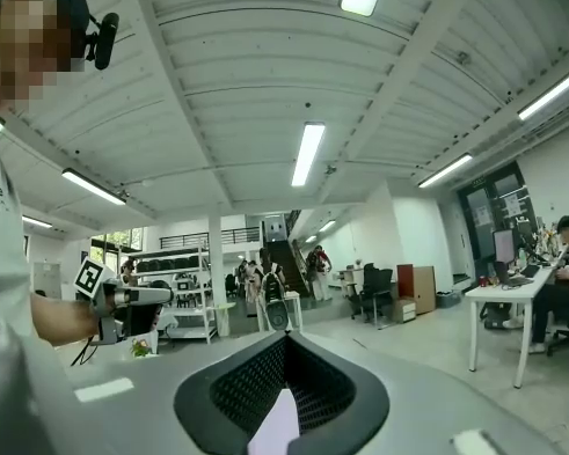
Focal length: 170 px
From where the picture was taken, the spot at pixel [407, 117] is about 1.9 meters away.
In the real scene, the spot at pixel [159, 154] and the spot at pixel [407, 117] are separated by 3.4 meters, point to point.
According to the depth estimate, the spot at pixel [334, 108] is 1.8 meters from the camera.
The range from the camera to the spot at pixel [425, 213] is 3.3 meters.
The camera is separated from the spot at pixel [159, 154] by 2.1 meters.
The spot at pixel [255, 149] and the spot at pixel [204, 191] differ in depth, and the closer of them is the spot at pixel [255, 149].
